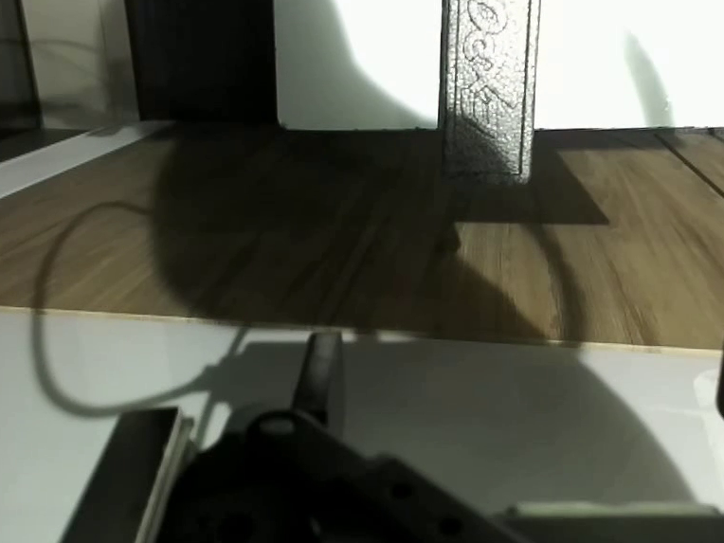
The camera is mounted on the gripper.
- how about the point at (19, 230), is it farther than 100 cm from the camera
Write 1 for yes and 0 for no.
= 0
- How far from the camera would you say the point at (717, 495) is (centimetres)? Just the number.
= 36.4
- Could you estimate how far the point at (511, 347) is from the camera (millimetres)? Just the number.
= 519
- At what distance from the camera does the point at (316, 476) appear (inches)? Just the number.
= 3.7
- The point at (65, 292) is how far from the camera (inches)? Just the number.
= 24.6
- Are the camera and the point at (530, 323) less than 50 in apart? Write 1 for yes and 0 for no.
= 1
